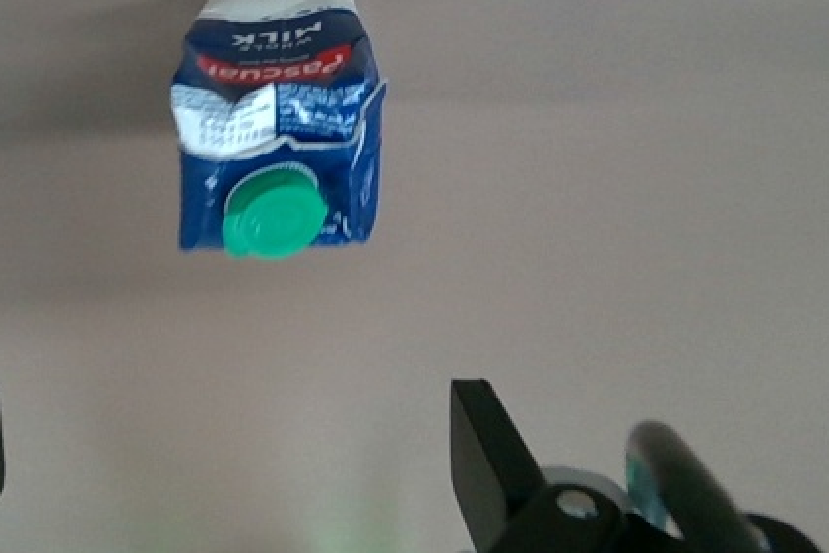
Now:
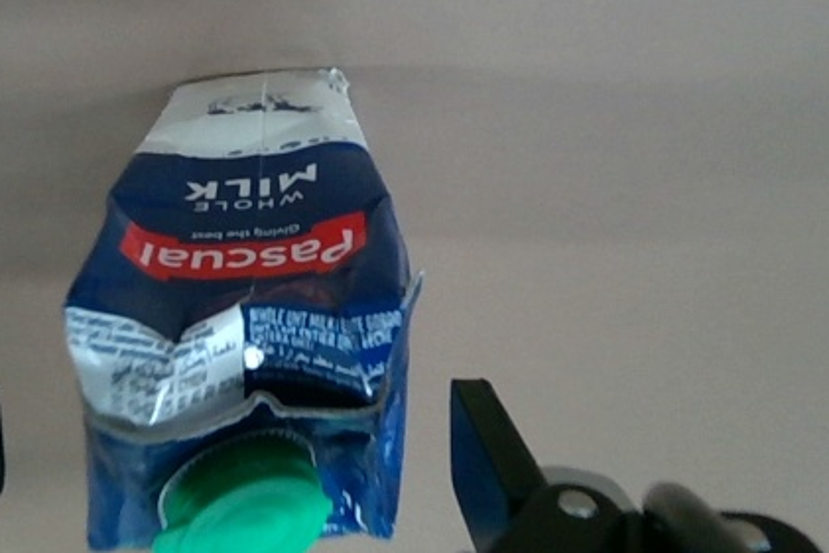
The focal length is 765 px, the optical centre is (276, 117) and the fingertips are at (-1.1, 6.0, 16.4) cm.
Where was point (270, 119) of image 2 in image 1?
out of view
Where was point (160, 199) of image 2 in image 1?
[217, 44]
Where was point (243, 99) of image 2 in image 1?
out of view
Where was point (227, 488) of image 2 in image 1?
[267, 189]
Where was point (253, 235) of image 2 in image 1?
[278, 61]
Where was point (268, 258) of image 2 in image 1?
[288, 72]
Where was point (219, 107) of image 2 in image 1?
out of view
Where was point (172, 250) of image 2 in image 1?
[228, 69]
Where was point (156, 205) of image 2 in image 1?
[215, 47]
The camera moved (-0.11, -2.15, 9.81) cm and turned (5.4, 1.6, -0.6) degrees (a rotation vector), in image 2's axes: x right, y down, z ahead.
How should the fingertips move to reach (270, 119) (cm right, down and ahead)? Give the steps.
Same point in image 1: out of view, so can't triangulate
Depth ≈ 24.0 cm
Right of the camera = (x − centre x) × depth / focal length = (270 − 276) × 24.0 / 765 = -0.2 cm
Down from the camera = (y − centre y) × depth / focal length = (119 − 117) × 24.0 / 765 = 0.1 cm
From the fingertips = (right, down, depth) − fingertips = (-0.2, 0.1, 24.0) − (-1.1, 6.0, 16.4) = (0.9, -5.9, 7.6) cm
Would the fingertips close on that exact spot? no
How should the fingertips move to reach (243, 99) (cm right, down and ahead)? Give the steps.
Same point in image 1: out of view, so can't triangulate
Depth ≈ 26.6 cm
Right of the camera = (x − centre x) × depth / focal length = (243 − 276) × 26.6 / 765 = -1.1 cm
Down from the camera = (y − centre y) × depth / focal length = (99 − 117) × 26.6 / 765 = -0.6 cm
From the fingertips = (right, down, depth) − fingertips = (-1.1, -0.6, 26.6) − (-1.1, 6.0, 16.4) = (0.0, -6.6, 10.2) cm
Would the fingertips close on that exact spot? no
